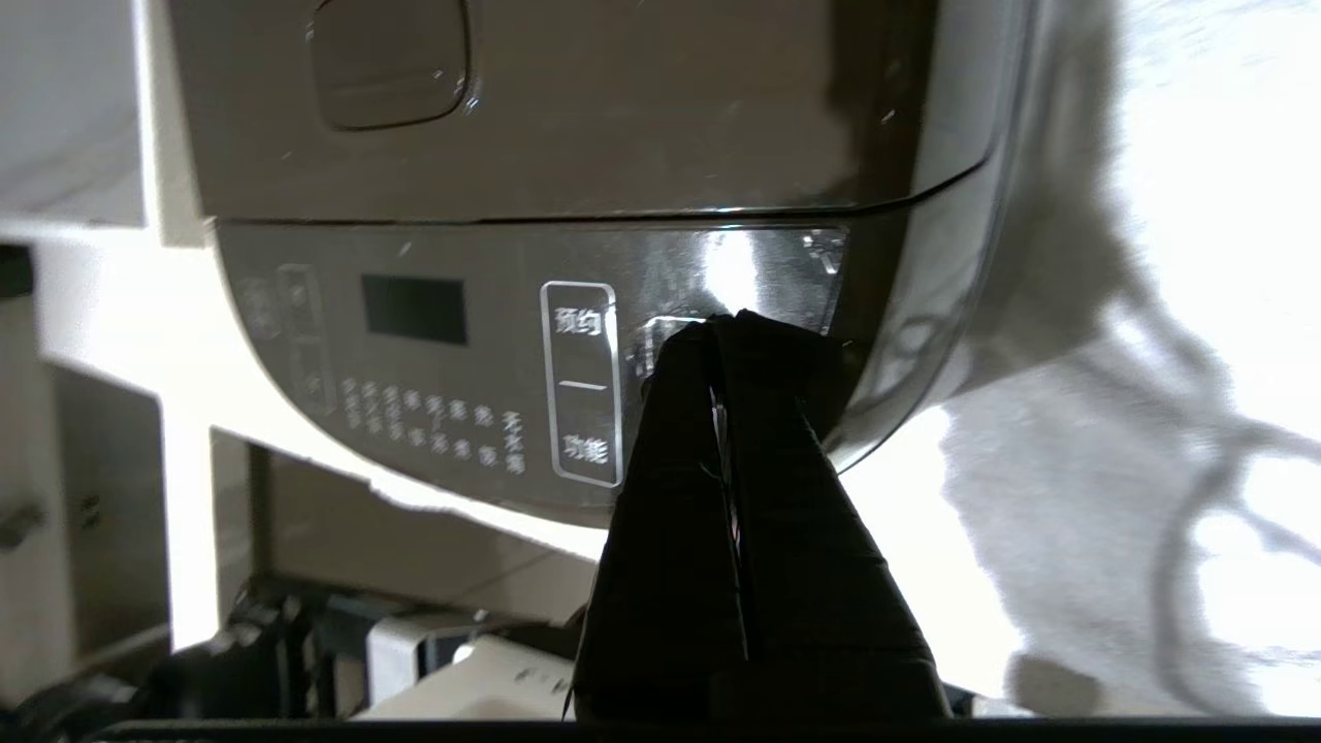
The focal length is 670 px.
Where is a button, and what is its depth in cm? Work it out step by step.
Location: (580, 336)
Edges: (577, 282), (587, 482)
Span in the image = sqrt((587 - 577)**2 + (482 - 282)**2) = 200 px
Actual span ~ 4.5 cm
Depth = focal length * actual span / span in the image = 670 * 4.5 / 200 = 15.1 cm
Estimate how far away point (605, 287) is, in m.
0.14
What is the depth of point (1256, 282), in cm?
22.1
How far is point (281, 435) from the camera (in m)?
0.61
